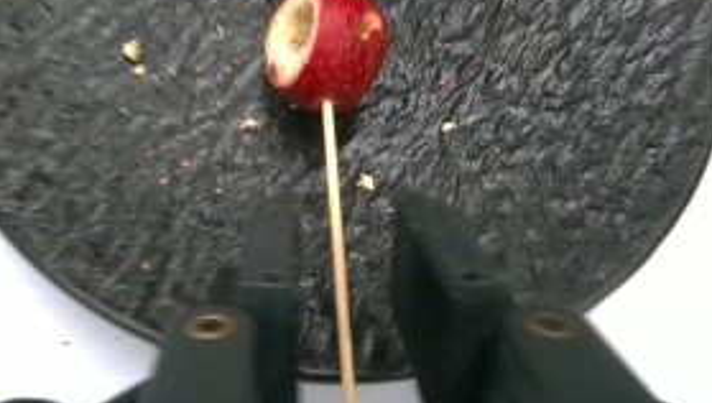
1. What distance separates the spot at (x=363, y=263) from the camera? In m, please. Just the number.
0.129
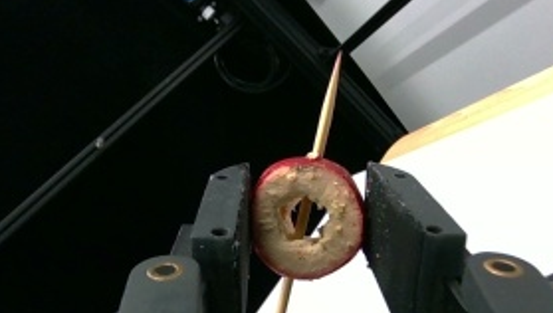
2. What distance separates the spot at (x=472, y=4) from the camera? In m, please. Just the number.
1.352
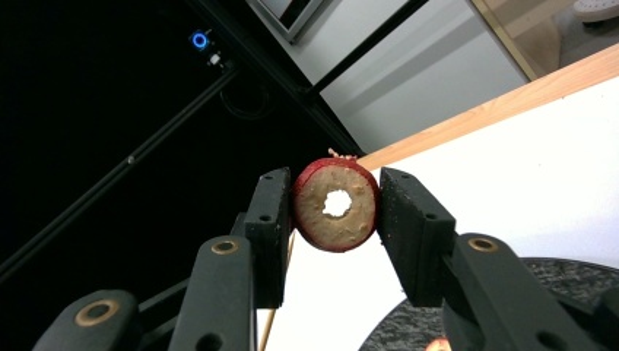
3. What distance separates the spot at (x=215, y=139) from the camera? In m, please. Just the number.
1.394
